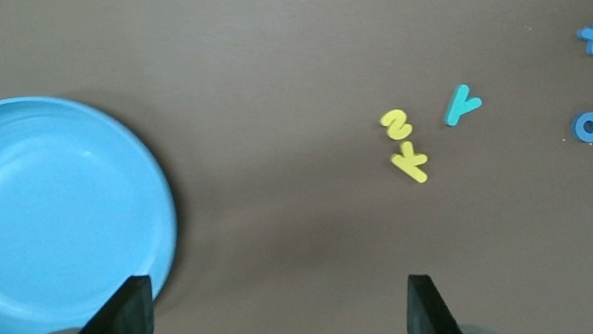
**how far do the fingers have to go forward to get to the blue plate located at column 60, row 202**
17.2 centimeters

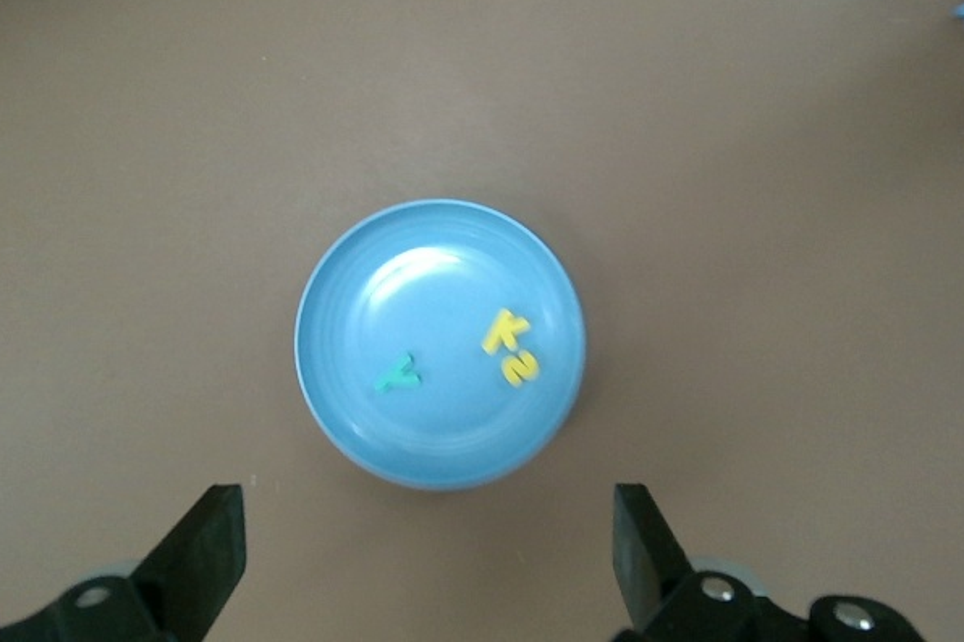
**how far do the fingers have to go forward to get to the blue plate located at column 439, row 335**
28.3 centimeters

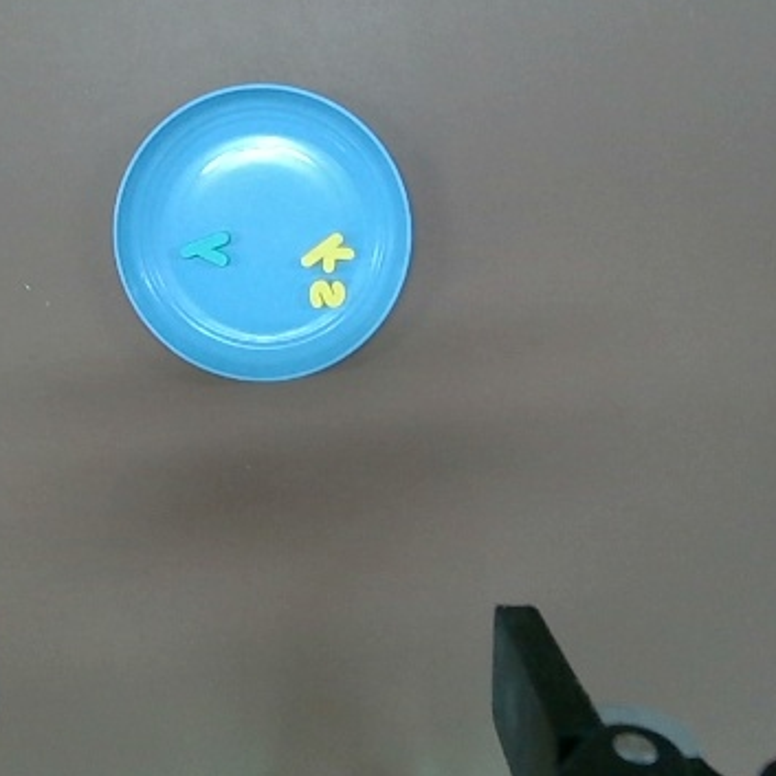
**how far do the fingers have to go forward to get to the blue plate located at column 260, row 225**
42.8 centimeters

